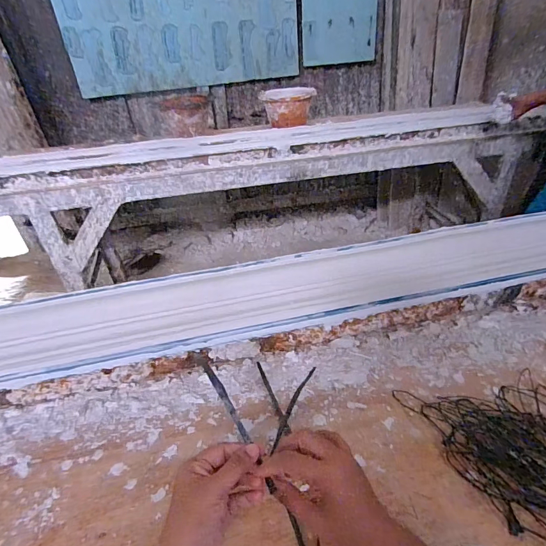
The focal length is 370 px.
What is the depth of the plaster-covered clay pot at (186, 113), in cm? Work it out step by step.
Edges: (160, 114), (211, 114)
Physical size ~ 23.8 cm
Size in pixels = 211 - 160 = 51 px
Depth = focal length * physical size / size in pixels = 370 * 23.8 / 51 = 172.7 cm
